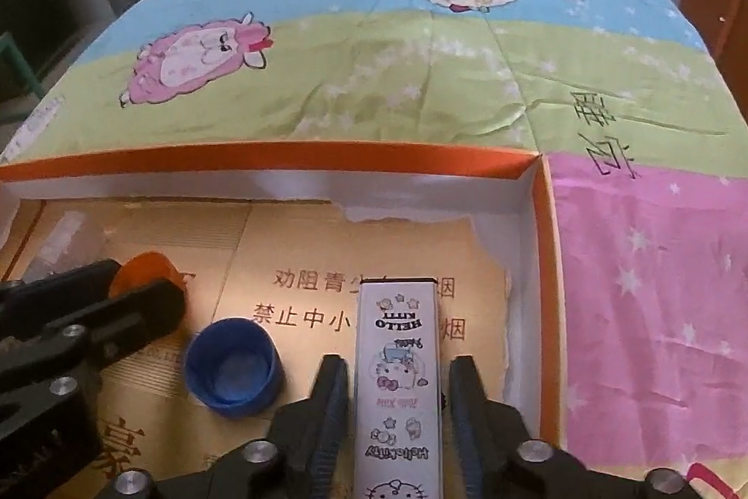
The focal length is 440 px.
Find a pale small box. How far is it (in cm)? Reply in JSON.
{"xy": [395, 490], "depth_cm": 10.2}
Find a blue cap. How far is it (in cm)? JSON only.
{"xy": [231, 365], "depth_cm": 12.9}
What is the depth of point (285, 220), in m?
0.17
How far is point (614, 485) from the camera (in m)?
0.07
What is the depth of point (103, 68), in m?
0.27
